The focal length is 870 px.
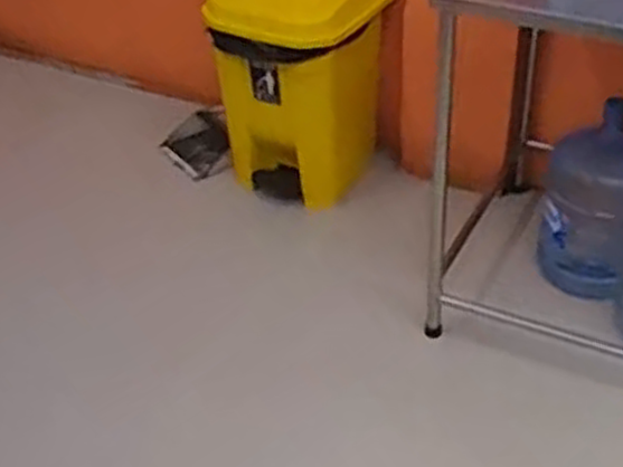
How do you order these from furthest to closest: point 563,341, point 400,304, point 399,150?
point 399,150
point 400,304
point 563,341

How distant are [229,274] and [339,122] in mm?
489

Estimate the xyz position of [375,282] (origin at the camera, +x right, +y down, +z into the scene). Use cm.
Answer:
(15.3, 11.4, 204.9)

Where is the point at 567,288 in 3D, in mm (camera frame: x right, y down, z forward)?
(586, 126, 1953)

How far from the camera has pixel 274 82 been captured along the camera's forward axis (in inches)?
80.16

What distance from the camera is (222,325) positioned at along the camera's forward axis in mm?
2224

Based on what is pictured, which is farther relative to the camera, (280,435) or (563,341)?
(280,435)

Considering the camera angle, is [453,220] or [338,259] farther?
[338,259]

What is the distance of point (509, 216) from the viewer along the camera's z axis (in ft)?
6.68

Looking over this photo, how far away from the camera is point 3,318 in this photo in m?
1.95

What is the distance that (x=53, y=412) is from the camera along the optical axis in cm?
198.3

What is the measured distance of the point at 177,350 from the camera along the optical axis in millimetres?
2231

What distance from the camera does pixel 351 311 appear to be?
2.07 m

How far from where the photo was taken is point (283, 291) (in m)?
2.19

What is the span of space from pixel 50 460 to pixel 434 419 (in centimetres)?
83.8

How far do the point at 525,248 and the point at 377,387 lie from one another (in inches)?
18.43

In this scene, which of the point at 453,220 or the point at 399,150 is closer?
the point at 453,220

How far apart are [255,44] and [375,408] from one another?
86.0 centimetres

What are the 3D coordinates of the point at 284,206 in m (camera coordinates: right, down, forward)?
(-0.065, -0.071, 2.264)

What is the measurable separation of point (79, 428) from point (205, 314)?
43.4 cm

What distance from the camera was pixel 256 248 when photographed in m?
2.29

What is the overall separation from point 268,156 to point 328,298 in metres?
0.40

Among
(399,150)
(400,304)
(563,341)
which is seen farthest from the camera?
(399,150)
